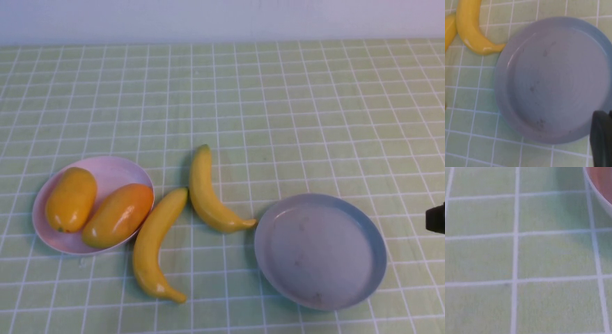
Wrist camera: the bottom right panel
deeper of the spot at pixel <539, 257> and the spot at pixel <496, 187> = spot at pixel <496, 187>
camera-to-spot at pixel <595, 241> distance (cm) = 31.7
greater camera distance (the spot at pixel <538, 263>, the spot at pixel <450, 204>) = spot at pixel <450, 204>
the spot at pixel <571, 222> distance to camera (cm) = 33.2
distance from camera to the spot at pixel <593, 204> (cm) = 34.2
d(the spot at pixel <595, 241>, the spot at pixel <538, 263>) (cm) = 3.9
